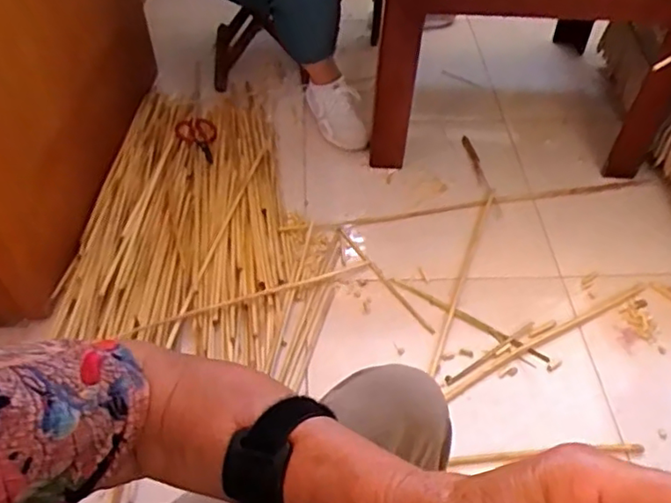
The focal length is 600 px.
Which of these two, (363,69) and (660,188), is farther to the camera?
(363,69)

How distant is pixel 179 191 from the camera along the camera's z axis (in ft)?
4.059

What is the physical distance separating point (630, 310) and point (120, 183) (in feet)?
3.314

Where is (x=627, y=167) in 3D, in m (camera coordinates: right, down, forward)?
(0.618, -0.178, 1.266)

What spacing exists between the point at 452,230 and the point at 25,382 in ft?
3.349

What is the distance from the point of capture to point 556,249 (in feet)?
3.832

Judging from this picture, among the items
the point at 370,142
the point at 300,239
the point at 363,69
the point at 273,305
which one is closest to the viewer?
the point at 273,305

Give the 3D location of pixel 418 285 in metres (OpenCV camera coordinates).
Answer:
(0.154, 0.063, 1.117)

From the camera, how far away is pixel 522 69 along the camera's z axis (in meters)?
1.713

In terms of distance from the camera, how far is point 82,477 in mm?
297

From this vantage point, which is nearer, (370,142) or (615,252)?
(615,252)

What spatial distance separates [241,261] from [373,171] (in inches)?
14.50

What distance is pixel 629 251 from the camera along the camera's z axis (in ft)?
3.783

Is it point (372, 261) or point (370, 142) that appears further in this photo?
point (370, 142)

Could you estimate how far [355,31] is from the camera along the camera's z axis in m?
1.668

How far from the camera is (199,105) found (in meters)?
1.464

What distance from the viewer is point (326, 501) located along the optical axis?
10.49 inches

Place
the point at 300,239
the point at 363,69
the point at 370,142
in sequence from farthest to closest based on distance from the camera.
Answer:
the point at 363,69 > the point at 370,142 > the point at 300,239

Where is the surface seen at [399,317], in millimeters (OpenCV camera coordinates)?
(116, 118, 1077)

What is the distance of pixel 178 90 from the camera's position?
1.703 metres

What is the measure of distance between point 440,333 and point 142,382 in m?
0.781

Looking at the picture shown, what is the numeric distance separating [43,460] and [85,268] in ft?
2.896

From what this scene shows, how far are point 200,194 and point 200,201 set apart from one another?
21 millimetres
